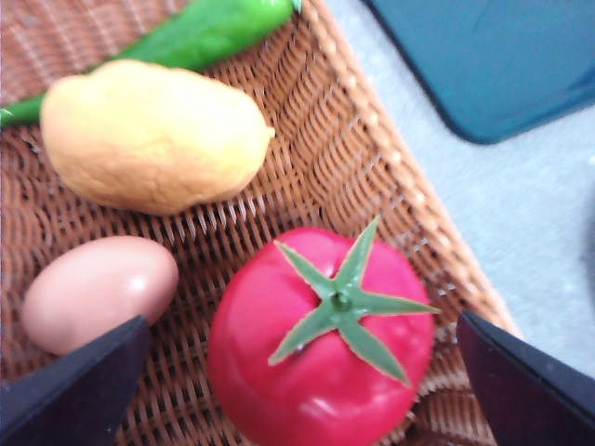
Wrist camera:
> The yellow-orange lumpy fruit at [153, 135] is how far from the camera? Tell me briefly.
16.7 cm.
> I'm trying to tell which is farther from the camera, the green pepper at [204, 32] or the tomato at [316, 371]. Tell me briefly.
My answer is the green pepper.
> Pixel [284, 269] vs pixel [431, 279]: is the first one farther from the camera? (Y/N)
N
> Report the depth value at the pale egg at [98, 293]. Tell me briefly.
That's 16.2 cm.
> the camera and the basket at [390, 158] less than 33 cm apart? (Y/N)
Y
